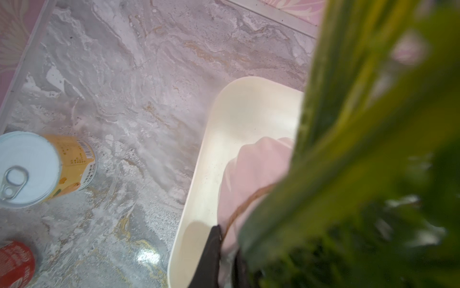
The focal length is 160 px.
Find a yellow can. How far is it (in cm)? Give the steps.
Position in the image: (37, 169)
Opposite edges: (48, 135), (48, 199)
Apparent size = 199 − 135 = 64 px
Physical size ≈ 6.5 cm
Depth = focal length × physical size / apparent size = 160 × 6.5 / 64 = 16.2 cm
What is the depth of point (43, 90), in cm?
22.8
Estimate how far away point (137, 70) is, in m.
0.24
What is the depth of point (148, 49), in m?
0.25
